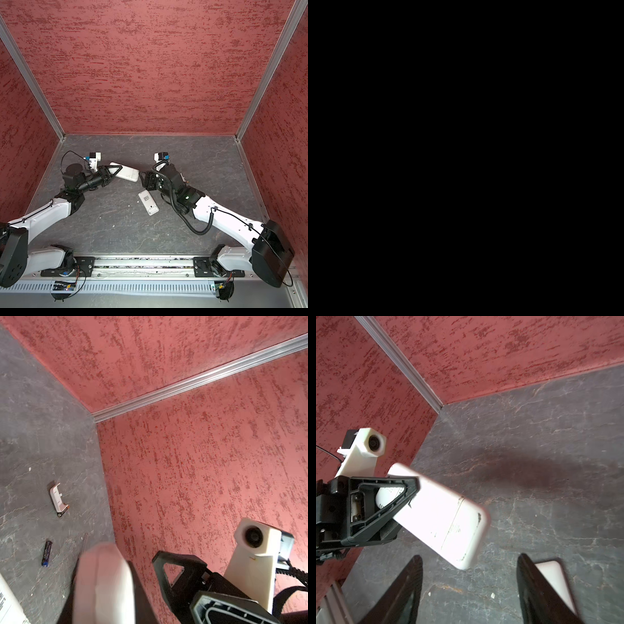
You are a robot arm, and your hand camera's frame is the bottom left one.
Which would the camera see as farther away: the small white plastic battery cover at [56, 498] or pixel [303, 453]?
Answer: pixel [303, 453]
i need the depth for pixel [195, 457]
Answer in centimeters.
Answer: 82.1
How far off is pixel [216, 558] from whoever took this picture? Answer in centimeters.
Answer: 77.9
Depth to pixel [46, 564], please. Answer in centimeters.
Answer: 31.8
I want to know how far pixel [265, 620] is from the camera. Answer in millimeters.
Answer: 188
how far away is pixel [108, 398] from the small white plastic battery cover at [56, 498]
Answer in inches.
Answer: 19.9
